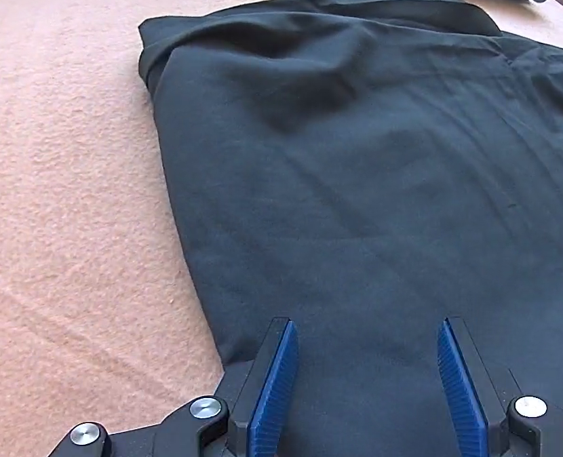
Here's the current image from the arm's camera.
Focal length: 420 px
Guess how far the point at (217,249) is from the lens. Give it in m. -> The point at (217,249) lies at roughly 0.139 m from the camera.
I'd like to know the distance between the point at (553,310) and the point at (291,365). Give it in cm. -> The segment joining the point at (553,310) and the point at (291,365) has a length of 11.6 cm.
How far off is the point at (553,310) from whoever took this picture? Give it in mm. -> Seen from the camera, the point at (553,310) lies at a depth of 145 mm.
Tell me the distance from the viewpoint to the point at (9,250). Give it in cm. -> Seen from the camera, the point at (9,250) lies at a depth of 13.6 cm.
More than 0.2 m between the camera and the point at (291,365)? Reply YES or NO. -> NO.
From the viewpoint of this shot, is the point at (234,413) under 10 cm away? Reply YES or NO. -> YES.
